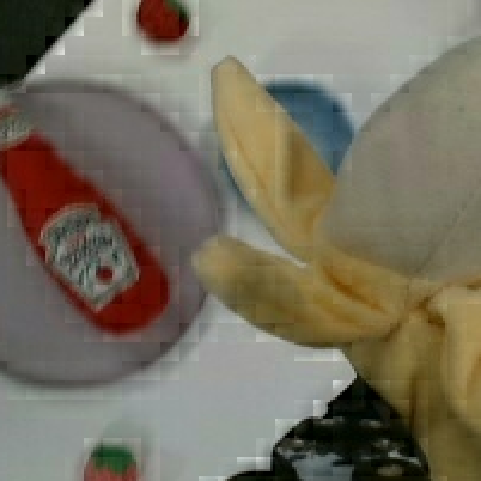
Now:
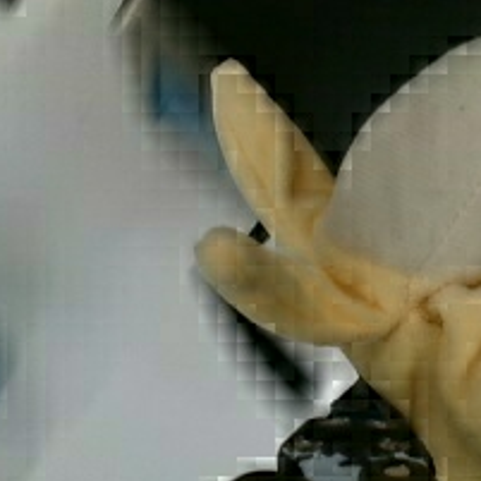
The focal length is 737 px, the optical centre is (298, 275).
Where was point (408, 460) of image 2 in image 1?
on the gripper
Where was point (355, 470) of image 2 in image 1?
on the gripper
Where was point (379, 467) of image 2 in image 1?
on the gripper
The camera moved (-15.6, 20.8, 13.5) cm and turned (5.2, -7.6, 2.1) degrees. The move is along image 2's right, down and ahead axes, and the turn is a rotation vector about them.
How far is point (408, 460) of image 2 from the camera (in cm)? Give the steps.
Match in image 1: it moves with the camera, so can't triangulate
Depth by eye ≈ 12.0 cm
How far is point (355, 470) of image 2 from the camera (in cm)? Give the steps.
Match in image 1: it moves with the camera, so can't triangulate
Depth by eye ≈ 11.6 cm
